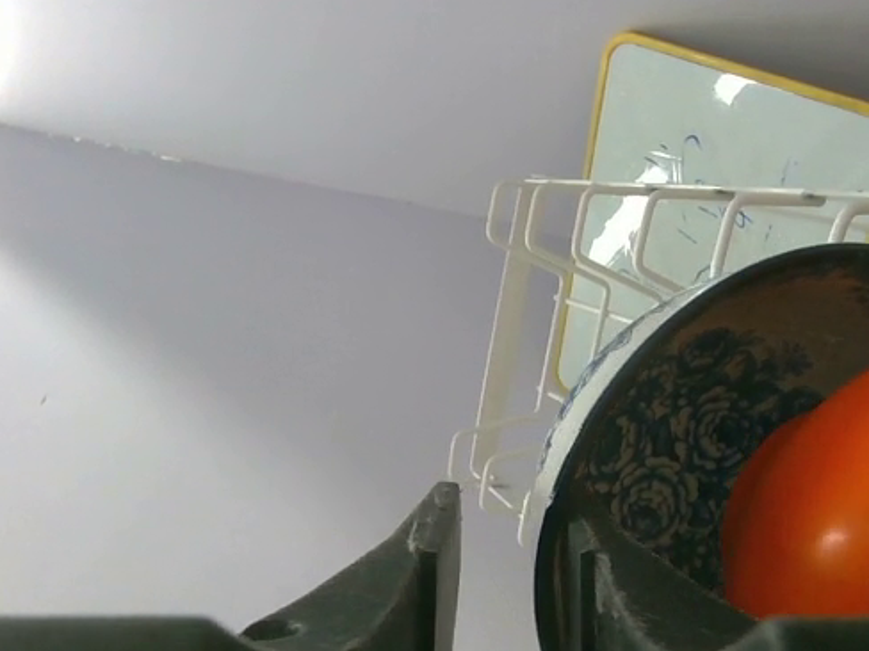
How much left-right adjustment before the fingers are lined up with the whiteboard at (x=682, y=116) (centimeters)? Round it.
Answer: Right: 11 cm.
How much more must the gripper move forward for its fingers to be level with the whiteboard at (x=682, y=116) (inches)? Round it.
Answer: 14 in.
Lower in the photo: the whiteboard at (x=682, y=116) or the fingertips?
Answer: The fingertips.
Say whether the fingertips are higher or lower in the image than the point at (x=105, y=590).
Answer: Higher.
